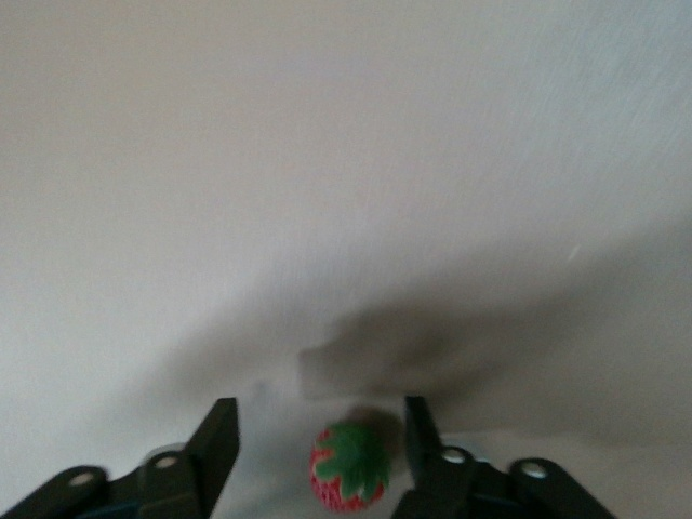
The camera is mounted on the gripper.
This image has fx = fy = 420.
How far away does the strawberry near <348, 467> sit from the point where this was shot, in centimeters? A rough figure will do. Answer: 15
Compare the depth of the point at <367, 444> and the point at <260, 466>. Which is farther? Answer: point at <260, 466>
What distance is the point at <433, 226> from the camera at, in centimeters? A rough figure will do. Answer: 14
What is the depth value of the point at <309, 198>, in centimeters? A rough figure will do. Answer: 16
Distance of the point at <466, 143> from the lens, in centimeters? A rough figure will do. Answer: 13
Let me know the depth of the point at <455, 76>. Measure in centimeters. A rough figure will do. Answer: 13
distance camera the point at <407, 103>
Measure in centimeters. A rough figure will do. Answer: 14
